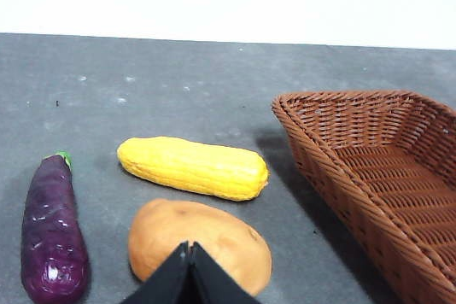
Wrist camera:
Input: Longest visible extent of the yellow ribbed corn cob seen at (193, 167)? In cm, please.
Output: 13.7 centimetres
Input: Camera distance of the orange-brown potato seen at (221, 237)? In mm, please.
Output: 228 millimetres
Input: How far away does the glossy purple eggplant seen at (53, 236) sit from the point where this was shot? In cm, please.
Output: 24.2 centimetres
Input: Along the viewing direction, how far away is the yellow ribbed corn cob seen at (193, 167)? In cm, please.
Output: 32.9 centimetres
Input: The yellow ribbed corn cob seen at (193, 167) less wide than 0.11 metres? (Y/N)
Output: Y
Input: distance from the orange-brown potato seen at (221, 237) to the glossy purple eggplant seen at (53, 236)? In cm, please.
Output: 10.5 centimetres
